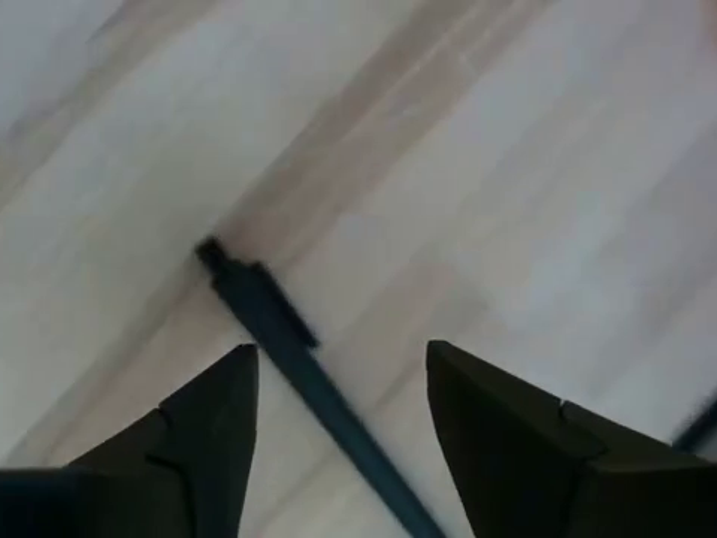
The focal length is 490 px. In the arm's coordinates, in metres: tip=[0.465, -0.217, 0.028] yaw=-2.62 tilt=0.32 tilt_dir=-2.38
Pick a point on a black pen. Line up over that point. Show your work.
Black pen: pixel (278, 332)
Going straight down, the gripper lands at: (305, 323)
Offset right in the image ~ -0.009 m
Offset up in the image ~ -0.001 m
Image right, in the arm's axes = (cos(yaw), sin(yaw)) = (cos(-2.62), sin(-2.62)) = (-0.867, -0.498)
Image up, in the arm's axes = (-sin(yaw), cos(yaw)) = (0.498, -0.867)
Move = offset right * image right + offset up * image up = -0.009 * (-0.867, -0.498) + (-0.001) * (0.498, -0.867) = (0.007, 0.005) m
Goal = tip + move = (0.465, -0.217) + (0.007, 0.005) = (0.472, -0.212) m
Distance to move = sqrt(0.007**2 + 0.005**2) = 0.009 m
Already lined up (within 0.02 m)? 0.009 < 0.02, so yes
